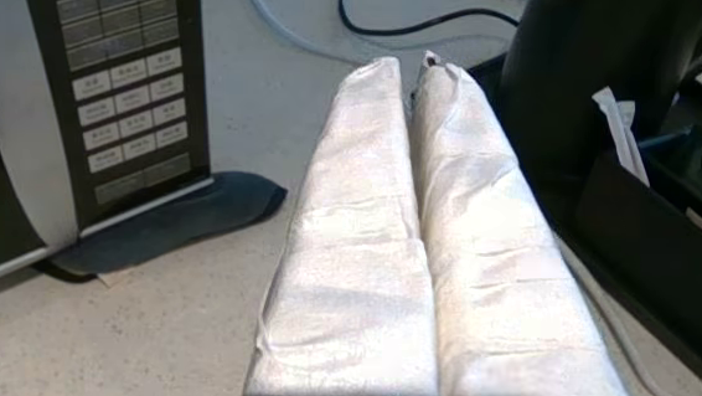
The spot at column 567, row 232 sits 59 centimetres from the camera.
The estimated distance from the spot at column 15, row 50 to the spot at column 108, row 157 is 10 centimetres.
The distance from the camera to the spot at column 194, row 130 is 50 centimetres.
The actual distance between the spot at column 9, row 29 and the black kettle at column 620, row 18 is close to 36 centimetres.
Measured from the camera, the black kettle at column 620, row 18 is 51 centimetres away.
Looking through the camera, the spot at column 15, row 50 is about 39 centimetres away.
The photo places the spot at column 651, row 255 at a depth of 53 centimetres.
